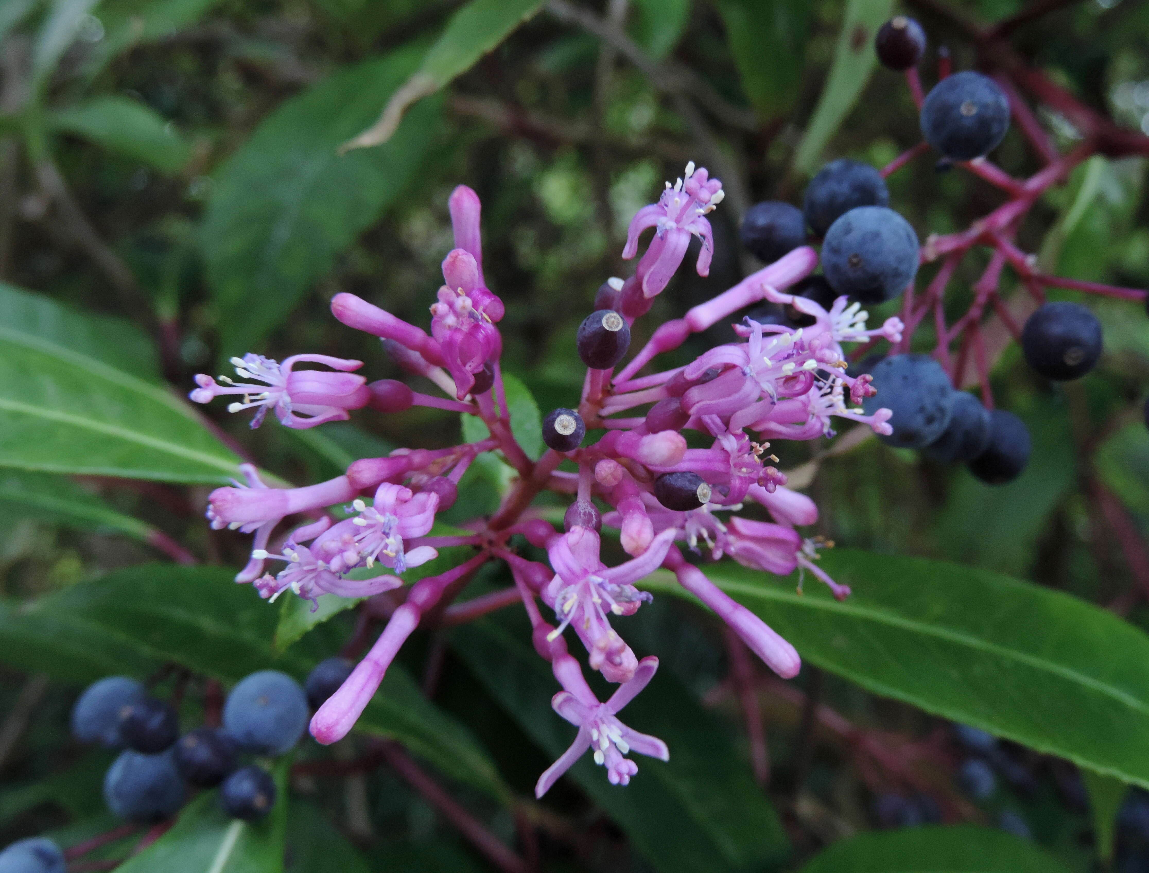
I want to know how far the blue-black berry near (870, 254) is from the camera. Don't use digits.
Thirteen centimetres.
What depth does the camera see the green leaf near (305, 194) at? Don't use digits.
Twenty-three centimetres.
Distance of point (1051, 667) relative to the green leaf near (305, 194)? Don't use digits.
Fifteen centimetres.
